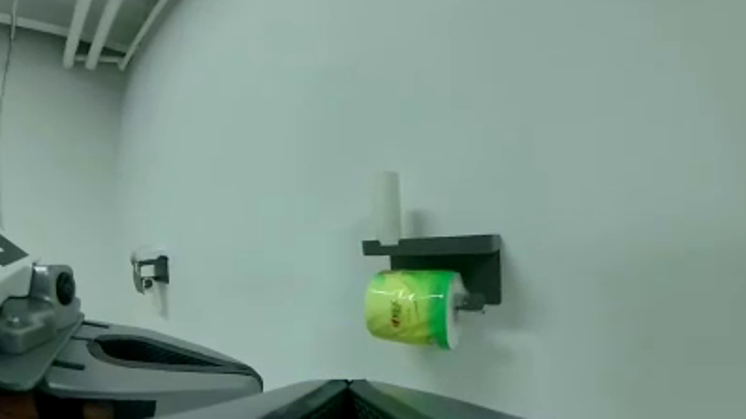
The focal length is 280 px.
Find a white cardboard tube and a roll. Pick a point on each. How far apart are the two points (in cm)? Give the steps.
White cardboard tube: at (388, 217), depth: about 36.8 cm
Roll: at (410, 305), depth: about 30.4 cm
Offset across the image: about 10.3 cm
Depth offset = 36.8 - 30.4 = 6.4 cm
Total distance = sqrt(offset across the image^2 + depth offset^2) = sqrt(10.3^2 + 6.4^2) = 12.1 cm
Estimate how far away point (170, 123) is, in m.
0.98
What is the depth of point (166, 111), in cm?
101.6
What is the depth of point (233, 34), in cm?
72.3
